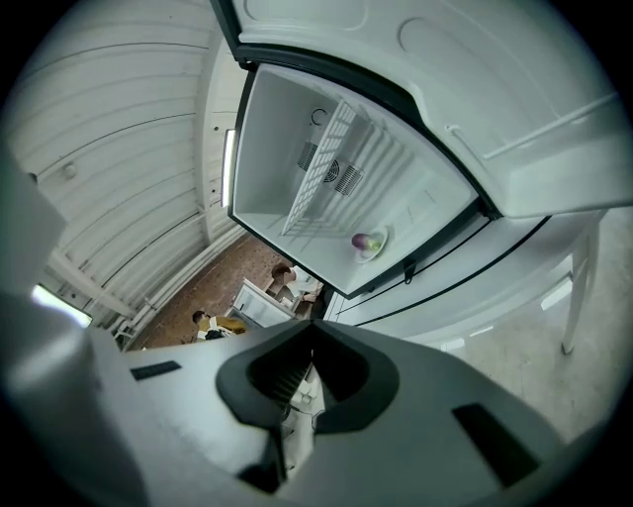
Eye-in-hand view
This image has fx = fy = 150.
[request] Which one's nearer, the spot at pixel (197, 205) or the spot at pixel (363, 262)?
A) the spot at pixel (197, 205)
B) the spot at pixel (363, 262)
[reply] B)
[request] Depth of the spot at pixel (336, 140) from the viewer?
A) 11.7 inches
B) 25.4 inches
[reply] A)
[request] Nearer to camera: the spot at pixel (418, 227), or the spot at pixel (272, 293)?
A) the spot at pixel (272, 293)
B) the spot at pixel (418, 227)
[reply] B)
